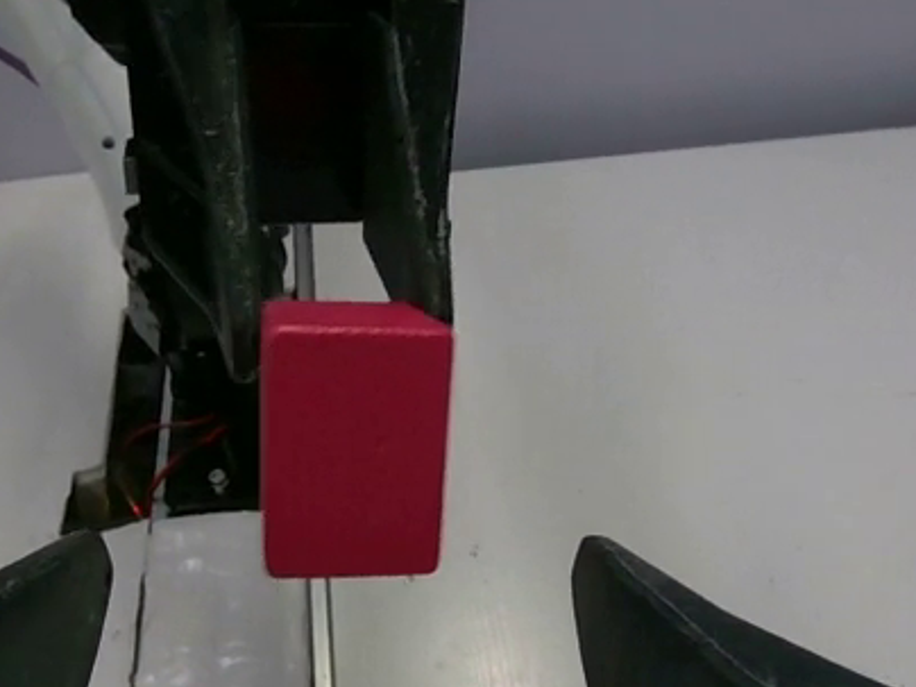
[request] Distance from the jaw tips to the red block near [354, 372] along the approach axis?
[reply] 0.016 meters
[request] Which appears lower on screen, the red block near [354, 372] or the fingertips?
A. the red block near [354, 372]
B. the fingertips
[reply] B
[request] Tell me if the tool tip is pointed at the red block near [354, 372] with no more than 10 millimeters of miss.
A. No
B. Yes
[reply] A
